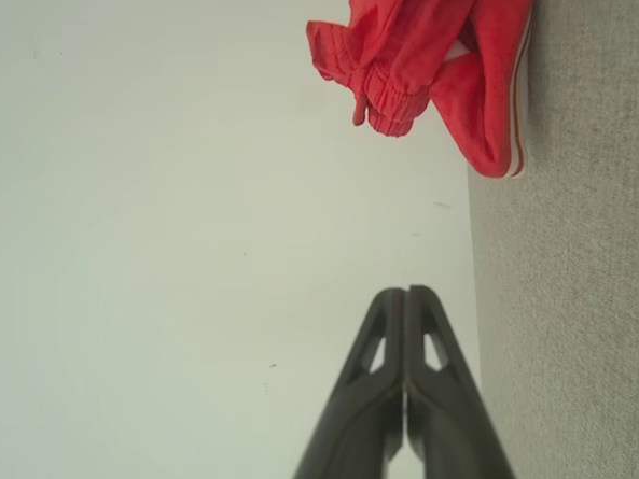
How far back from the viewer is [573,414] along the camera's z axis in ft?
0.687

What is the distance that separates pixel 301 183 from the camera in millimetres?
571

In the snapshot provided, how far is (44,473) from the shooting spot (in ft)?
2.280

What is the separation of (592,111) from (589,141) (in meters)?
0.010

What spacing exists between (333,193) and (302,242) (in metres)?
0.065

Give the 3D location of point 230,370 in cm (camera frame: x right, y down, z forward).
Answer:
(-9.9, 15.1, 63.9)

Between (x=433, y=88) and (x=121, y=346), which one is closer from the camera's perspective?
(x=433, y=88)

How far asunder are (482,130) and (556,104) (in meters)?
0.030

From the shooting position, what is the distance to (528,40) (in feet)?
0.660

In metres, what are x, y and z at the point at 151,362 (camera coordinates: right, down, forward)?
(-0.186, 0.139, 0.647)

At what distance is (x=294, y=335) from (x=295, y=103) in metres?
0.257

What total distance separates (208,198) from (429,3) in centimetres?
41.6

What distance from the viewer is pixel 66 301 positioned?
621mm

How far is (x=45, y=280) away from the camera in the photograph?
2.008 feet

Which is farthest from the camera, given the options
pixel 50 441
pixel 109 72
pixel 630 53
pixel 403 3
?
pixel 50 441

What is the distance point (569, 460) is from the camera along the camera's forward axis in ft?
0.730

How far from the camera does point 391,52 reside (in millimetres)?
213

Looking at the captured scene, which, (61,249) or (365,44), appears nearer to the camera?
(365,44)

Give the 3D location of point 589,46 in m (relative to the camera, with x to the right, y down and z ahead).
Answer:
(0.086, -0.062, 0.158)

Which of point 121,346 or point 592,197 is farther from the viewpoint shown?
point 121,346

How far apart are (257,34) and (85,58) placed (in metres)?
0.154

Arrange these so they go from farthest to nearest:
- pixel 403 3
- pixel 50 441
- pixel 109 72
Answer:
pixel 50 441 > pixel 109 72 > pixel 403 3

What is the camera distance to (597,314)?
17.7cm
